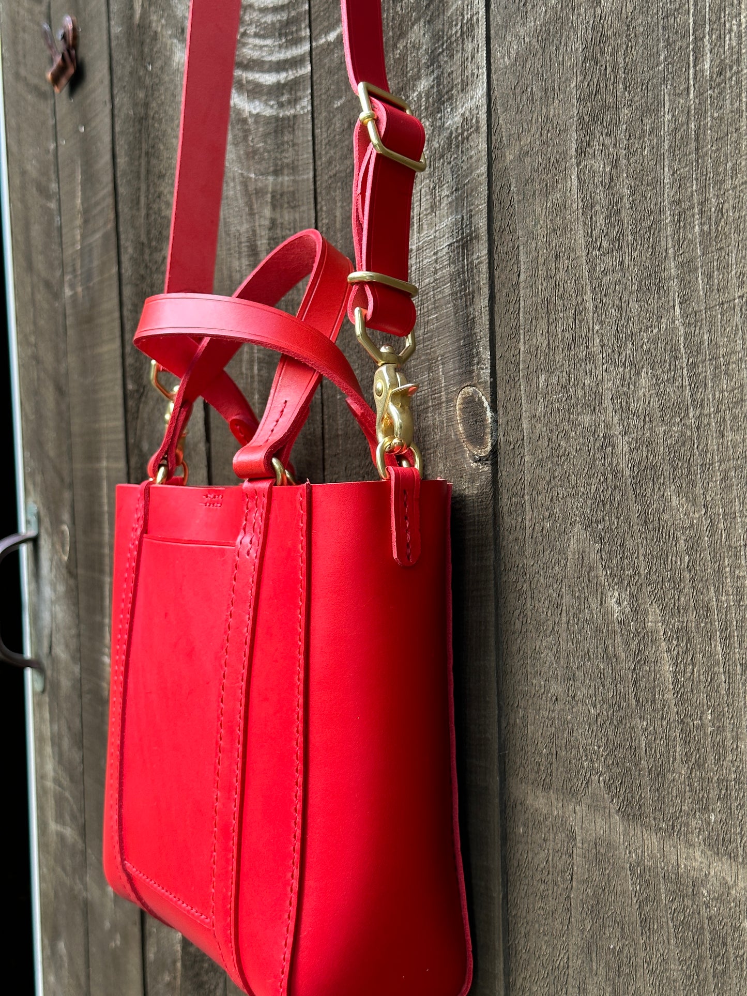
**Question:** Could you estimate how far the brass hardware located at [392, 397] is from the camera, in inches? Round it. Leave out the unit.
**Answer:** 20

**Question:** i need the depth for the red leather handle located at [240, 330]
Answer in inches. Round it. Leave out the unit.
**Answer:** 20

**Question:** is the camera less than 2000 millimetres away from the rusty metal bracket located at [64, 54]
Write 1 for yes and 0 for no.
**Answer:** 1

